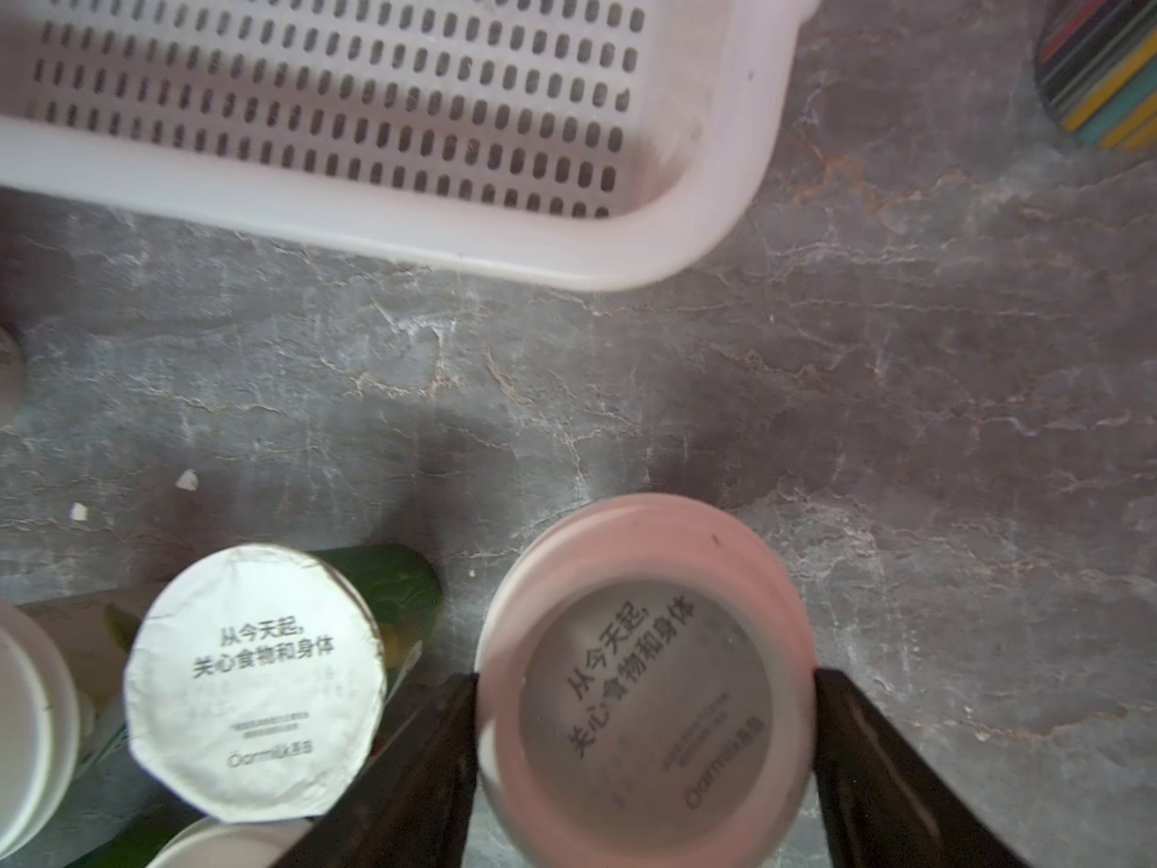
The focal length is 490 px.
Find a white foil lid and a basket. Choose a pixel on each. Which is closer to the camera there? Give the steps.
White foil lid: pixel (254, 685), depth ≈ 13.9 cm
Basket: pixel (525, 139), depth ≈ 20.1 cm
Comparison: 13.9 < 20.1
Answer: white foil lid
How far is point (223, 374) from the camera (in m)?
0.21
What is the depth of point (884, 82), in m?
0.20
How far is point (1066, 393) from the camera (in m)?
0.20
